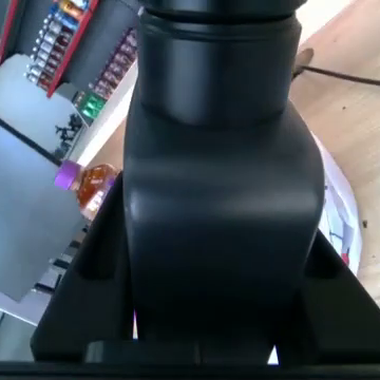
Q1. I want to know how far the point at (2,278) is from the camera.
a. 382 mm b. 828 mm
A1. b. 828 mm

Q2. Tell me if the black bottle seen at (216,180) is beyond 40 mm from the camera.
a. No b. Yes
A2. b. Yes

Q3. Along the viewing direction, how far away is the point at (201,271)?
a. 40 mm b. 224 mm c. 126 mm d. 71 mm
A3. d. 71 mm

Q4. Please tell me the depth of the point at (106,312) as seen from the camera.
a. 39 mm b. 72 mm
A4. b. 72 mm

